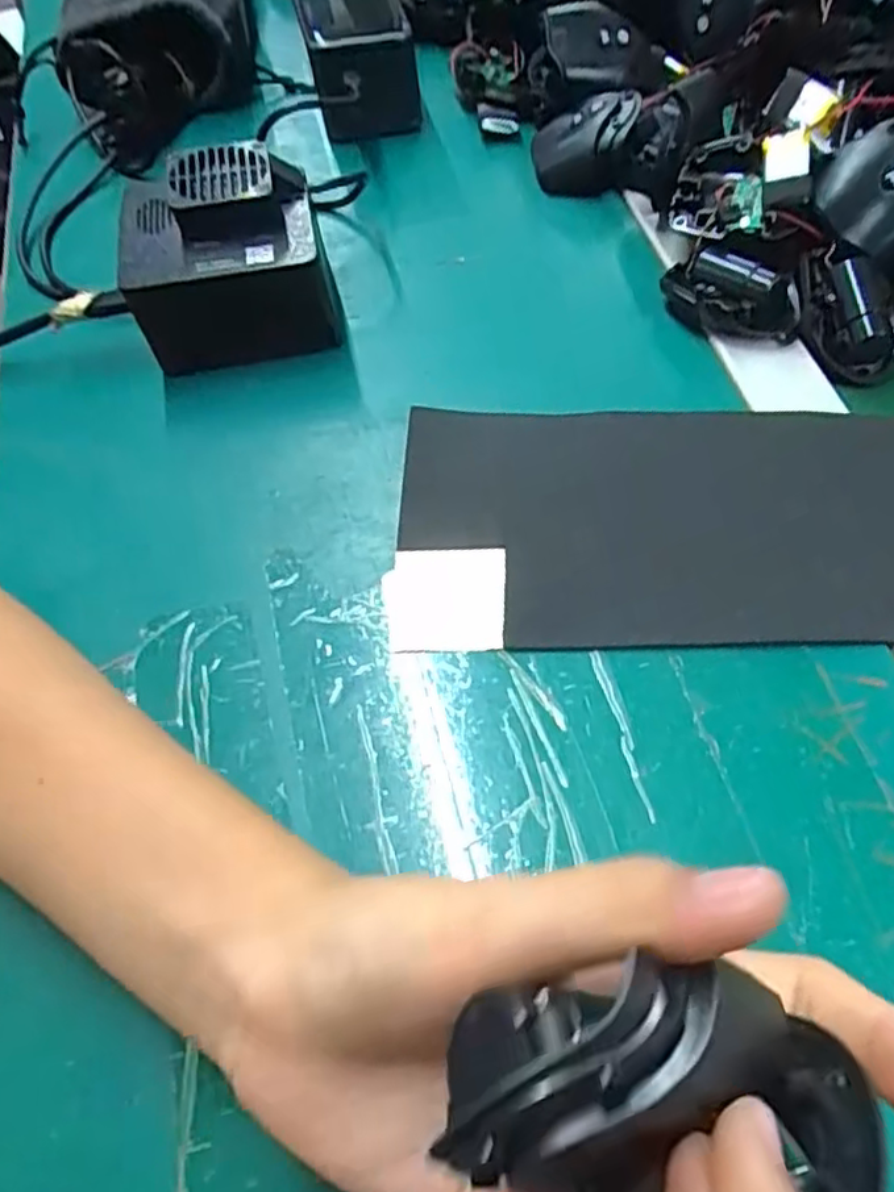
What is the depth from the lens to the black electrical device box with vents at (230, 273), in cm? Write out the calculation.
Edges: (201, 146), (242, 366)
Actual size across the view ≈ 9.6 cm
Apparent size = √((242 - 201)² + (366 - 146)²) = 224 px
Focal length ≈ 800 px
Depth = focal length × actual size / apparent size = 800 × 9.6 / 224 = 34.3 cm
